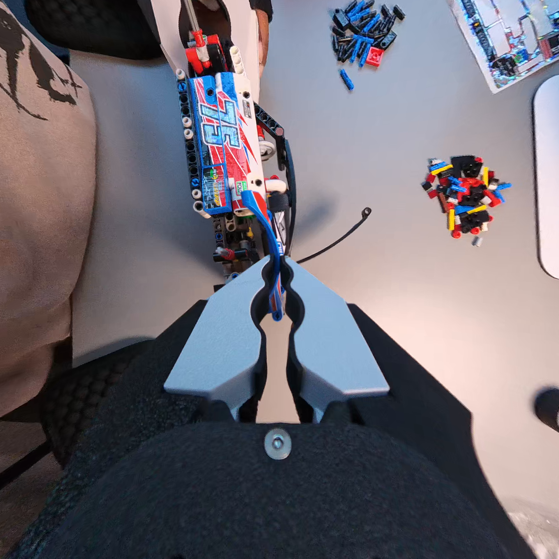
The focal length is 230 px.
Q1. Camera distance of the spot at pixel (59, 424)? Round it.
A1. Approx. 11 in

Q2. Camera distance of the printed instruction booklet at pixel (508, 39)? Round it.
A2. Approx. 10 in

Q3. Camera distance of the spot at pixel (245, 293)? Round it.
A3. Approx. 4 in

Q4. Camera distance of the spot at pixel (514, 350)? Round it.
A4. Approx. 11 in

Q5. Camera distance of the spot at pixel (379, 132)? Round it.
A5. Approx. 11 in

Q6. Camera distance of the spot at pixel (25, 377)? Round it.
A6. Approx. 11 in

